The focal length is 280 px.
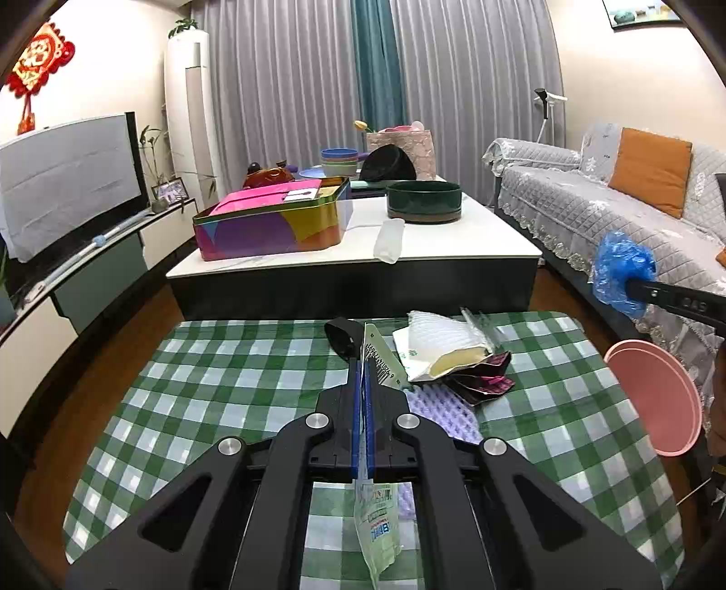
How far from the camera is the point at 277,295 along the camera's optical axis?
1.309 ft

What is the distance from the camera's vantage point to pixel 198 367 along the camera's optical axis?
0.345 metres

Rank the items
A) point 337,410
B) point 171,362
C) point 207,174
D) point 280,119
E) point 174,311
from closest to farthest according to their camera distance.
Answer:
point 337,410 < point 171,362 < point 174,311 < point 207,174 < point 280,119

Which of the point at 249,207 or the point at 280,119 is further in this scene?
the point at 280,119

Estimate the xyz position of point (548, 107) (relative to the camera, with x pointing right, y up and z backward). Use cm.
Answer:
(143.3, 146.1, -143.3)

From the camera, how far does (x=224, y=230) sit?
1.270 ft

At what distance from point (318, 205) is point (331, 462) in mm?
349

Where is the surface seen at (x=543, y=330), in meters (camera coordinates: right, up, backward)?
(0.268, -0.050, -0.352)

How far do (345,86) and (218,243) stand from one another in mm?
1952

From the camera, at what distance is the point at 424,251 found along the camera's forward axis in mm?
367

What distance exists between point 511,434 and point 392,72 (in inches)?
88.47

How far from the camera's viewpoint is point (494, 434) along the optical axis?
0.233 meters

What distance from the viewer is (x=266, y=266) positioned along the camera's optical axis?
37.4 cm

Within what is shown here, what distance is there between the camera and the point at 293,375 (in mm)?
330

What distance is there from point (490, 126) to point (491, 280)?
2.094 metres

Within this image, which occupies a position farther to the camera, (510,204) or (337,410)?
(510,204)

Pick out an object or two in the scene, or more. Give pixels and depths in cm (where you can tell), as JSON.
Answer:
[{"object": "thin green snack wrapper", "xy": [376, 535], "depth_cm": 10.4}, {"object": "bag", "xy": [622, 272]}, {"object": "black roll", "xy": [340, 336], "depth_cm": 34.9}, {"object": "dark bowl", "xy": [424, 202], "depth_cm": 44.7}, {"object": "green checked table", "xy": [204, 408], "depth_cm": 28.3}, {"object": "white-topped low table", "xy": [431, 245], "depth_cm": 38.5}]

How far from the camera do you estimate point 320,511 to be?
0.185m
